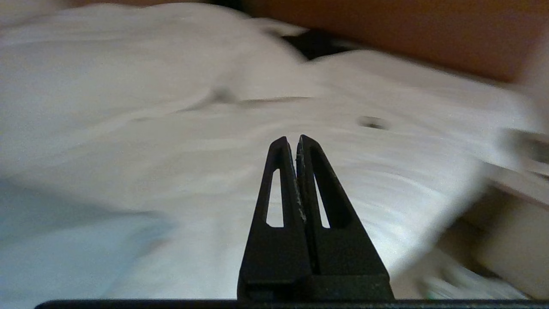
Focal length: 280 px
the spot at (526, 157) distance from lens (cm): 100.4
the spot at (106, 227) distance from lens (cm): 36.0
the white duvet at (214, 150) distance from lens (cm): 75.0
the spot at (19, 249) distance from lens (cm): 30.4
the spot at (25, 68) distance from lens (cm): 71.4
